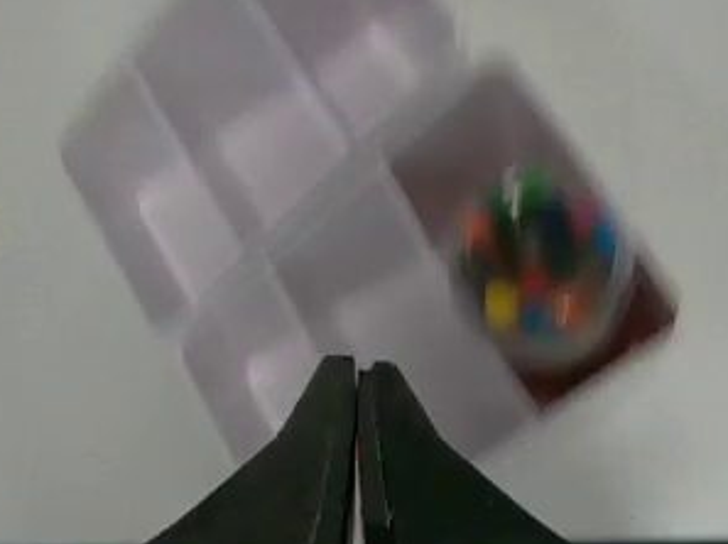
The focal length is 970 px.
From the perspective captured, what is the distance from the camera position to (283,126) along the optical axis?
1.422 ft

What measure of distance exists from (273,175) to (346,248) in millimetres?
90

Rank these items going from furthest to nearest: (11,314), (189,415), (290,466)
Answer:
(11,314), (189,415), (290,466)

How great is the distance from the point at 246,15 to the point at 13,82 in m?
0.171

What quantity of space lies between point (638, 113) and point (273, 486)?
1.125 ft

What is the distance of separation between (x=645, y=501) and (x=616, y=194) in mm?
122

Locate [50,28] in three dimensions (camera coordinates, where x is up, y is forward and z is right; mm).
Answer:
(122, 478, -157)

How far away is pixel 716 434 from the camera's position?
14.45 inches

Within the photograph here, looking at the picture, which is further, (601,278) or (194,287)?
(194,287)

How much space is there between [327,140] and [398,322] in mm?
88

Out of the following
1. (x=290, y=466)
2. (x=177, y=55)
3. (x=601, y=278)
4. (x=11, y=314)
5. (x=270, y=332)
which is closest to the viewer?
(x=290, y=466)

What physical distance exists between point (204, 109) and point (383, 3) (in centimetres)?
8.8

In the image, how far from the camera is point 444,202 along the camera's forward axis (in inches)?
12.61

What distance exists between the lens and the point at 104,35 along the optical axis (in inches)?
18.51

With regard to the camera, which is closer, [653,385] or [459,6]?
[653,385]

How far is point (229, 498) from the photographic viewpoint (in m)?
0.092

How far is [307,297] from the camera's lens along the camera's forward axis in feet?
1.237

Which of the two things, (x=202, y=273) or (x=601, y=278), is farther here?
(x=202, y=273)

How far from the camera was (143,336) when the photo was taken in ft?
1.406

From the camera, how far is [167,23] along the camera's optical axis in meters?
0.352

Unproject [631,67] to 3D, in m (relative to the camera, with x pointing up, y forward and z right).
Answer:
(0.087, 0.406, 0.114)

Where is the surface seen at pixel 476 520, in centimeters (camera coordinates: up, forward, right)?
(-2.2, 8.5, 1.0)

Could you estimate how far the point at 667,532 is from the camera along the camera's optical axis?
1.192 feet
